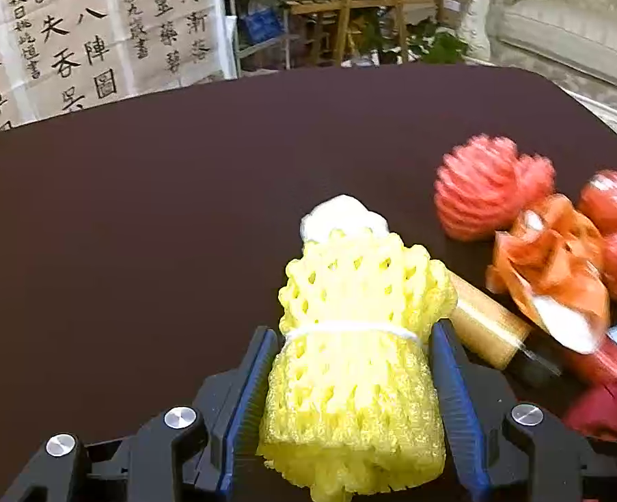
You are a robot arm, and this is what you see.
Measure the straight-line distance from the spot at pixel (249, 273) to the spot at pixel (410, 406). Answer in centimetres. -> It's about 13.7 cm.
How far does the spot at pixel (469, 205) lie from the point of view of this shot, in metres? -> Approximately 0.193 m.
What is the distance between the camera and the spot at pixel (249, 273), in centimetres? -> 21.4 cm, roughly.
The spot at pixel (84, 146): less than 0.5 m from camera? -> yes
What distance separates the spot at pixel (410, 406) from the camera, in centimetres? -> Its depth is about 9.1 cm.
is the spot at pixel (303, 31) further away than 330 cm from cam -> no
